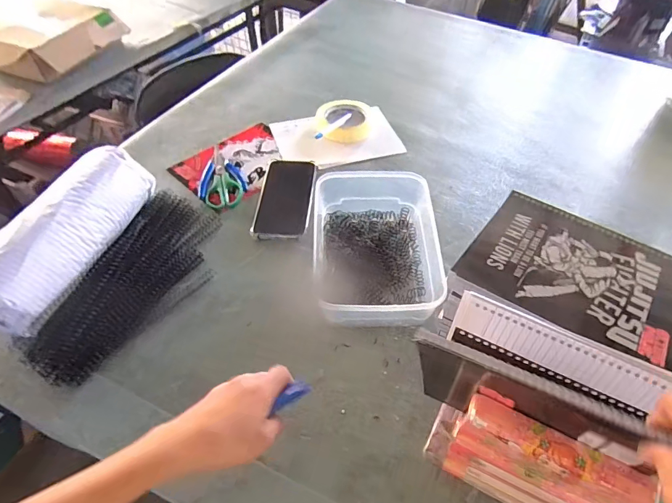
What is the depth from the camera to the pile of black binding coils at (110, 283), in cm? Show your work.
Opposite edges: (206, 210), (45, 380)
Physical span across the line of sight: about 29.8 cm
Span in the image = sqrt((206 - 45)^2 + (380 - 210)^2) = 234 px
Focal length: about 410 px
Distance = focal length * physical span / span in the image = 410 * 29.8 / 234 = 52.2 cm
